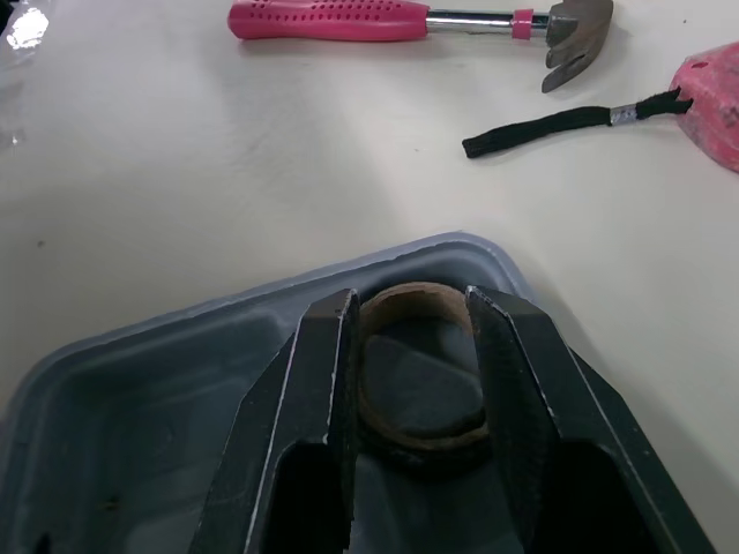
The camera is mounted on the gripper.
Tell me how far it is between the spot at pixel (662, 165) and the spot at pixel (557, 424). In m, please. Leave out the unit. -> 0.125
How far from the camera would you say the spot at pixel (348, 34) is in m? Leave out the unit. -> 0.203
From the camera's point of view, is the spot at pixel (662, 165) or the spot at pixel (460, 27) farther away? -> spot at pixel (460, 27)
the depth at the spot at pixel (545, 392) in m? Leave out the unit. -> 0.061
